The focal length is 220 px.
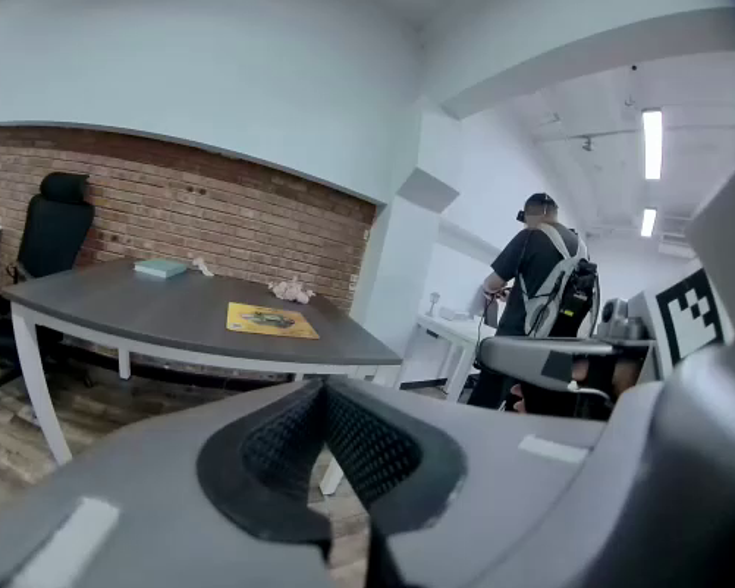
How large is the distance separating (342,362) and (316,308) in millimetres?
474

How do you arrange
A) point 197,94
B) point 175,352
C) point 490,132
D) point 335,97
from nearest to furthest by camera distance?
1. point 175,352
2. point 197,94
3. point 335,97
4. point 490,132

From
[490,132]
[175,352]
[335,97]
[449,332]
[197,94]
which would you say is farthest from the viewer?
[490,132]

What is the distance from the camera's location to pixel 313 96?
0.94m

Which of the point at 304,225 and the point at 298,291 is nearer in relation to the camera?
the point at 298,291

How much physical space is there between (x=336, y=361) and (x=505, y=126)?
300.8 cm

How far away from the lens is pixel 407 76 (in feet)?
4.00

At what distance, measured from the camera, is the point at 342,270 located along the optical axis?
4.741ft

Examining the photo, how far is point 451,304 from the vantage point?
2.13m

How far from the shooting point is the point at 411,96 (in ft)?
4.18

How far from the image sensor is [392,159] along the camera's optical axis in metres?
1.30

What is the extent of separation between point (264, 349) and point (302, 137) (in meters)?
1.10

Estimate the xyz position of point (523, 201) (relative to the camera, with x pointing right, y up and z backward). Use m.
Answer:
(1.912, 1.053, -2.342)

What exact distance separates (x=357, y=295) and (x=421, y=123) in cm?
116.9

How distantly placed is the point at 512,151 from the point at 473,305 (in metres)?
1.83

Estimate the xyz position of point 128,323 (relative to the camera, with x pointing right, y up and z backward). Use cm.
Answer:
(-54.4, -8.5, -33.6)

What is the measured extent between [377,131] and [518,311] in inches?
51.02

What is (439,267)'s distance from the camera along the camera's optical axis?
1936 millimetres

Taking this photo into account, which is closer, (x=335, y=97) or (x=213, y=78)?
(x=213, y=78)

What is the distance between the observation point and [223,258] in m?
1.04

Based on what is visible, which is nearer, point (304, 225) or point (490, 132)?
point (304, 225)

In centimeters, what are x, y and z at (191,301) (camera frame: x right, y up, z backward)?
(-58.7, -3.7, -60.5)

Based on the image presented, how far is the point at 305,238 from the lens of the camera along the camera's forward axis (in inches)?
49.84
